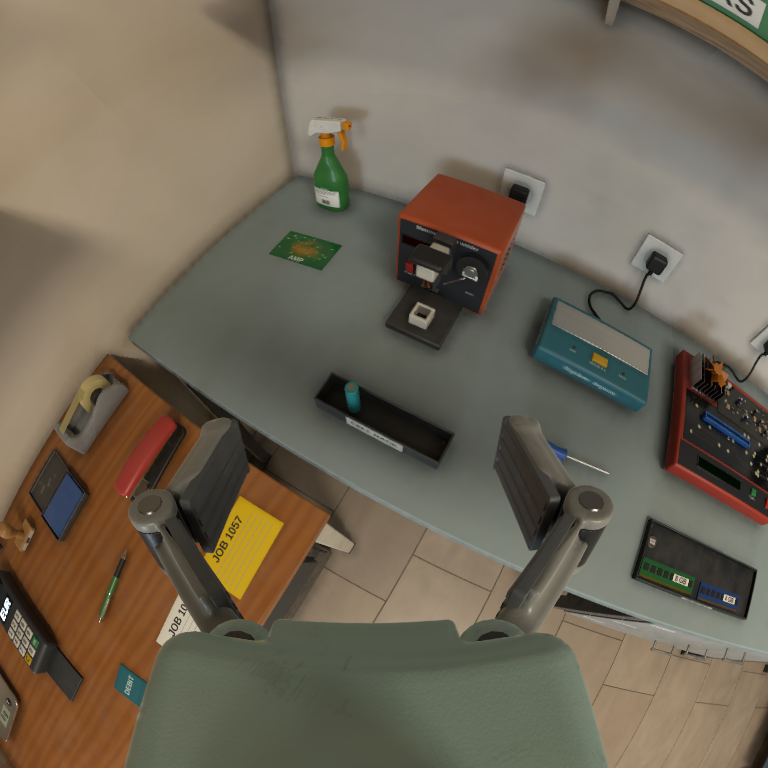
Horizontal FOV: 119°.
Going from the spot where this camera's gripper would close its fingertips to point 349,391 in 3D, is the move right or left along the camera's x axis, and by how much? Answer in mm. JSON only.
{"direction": "left", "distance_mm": 40}

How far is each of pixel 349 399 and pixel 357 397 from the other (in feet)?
0.04

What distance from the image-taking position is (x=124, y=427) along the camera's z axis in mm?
522

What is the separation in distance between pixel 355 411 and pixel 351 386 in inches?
2.37

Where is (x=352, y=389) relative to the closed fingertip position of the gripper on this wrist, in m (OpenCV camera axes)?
(-0.036, -0.015, 0.349)

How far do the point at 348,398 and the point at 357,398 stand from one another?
0.042 ft

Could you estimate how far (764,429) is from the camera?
18.64 inches

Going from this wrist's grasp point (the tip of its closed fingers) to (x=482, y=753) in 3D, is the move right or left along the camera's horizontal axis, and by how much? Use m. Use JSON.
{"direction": "right", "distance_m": 0.018}

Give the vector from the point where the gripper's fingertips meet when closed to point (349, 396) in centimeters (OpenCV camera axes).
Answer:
(-4.1, -0.6, 35.6)

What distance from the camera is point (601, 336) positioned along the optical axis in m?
0.56

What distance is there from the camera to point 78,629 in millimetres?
353

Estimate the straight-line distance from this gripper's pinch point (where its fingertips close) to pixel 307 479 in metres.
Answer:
1.28

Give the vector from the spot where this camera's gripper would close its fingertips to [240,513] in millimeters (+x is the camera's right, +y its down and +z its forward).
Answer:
(-195, 158, 331)

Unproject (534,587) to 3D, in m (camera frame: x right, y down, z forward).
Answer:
(0.032, 0.044, 0.067)

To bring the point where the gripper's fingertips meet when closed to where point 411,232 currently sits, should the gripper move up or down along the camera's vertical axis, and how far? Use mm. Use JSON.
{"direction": "up", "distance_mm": 257}

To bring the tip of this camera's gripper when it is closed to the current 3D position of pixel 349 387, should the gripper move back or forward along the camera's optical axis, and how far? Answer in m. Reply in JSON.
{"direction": "forward", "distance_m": 0.351}

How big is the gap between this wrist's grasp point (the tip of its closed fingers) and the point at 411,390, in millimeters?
428

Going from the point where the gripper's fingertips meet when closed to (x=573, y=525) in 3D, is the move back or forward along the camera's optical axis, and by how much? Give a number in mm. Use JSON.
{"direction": "back", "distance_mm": 49}

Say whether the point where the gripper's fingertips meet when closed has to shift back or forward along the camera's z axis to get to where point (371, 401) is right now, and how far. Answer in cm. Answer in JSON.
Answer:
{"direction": "forward", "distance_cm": 41.3}

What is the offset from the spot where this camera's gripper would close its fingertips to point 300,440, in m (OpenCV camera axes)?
(-0.116, 0.059, 0.387)
